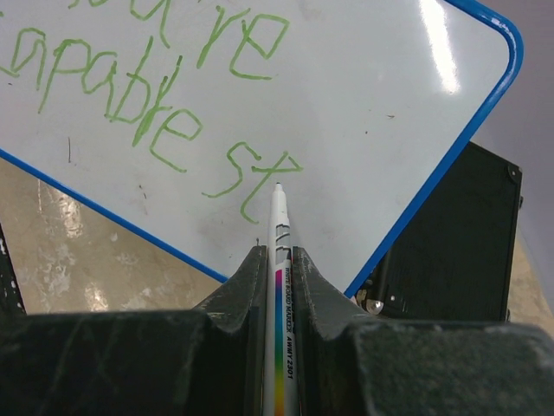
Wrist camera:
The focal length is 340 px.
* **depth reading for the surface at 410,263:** 44 centimetres
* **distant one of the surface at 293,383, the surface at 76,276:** the surface at 76,276
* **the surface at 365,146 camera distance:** 20 centimetres
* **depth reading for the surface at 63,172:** 24 centimetres
